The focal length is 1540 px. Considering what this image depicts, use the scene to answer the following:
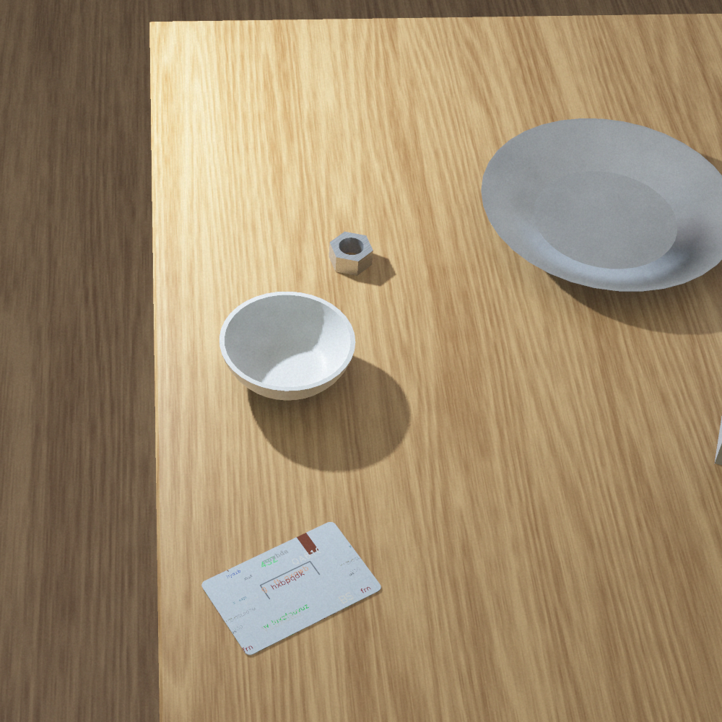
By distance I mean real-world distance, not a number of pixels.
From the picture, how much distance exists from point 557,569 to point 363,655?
0.125 metres

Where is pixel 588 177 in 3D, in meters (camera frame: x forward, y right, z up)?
(1.092, 0.162, 0.131)

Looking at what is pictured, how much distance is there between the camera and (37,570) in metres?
1.617

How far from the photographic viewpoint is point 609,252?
1041 mm

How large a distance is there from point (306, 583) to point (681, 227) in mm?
391

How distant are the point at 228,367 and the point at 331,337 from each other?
0.241 ft

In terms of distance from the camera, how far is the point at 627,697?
81.5 centimetres

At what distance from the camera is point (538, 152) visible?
109.2cm

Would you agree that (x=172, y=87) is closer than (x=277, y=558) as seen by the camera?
No

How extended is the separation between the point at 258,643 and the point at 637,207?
43.7 cm

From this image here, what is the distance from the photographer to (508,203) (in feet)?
3.463

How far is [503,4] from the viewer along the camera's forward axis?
2.356 meters

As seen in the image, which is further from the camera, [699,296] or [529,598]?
[699,296]

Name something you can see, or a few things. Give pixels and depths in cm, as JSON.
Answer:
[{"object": "bowl", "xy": [286, 344], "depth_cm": 96.7}, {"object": "nut", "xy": [351, 246], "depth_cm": 102.9}]

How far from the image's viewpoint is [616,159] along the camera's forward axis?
110.0cm

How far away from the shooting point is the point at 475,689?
81.3 cm

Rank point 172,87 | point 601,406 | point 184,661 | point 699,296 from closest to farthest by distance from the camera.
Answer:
point 184,661
point 601,406
point 699,296
point 172,87

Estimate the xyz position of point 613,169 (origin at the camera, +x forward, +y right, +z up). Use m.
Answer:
(1.098, 0.180, 0.137)
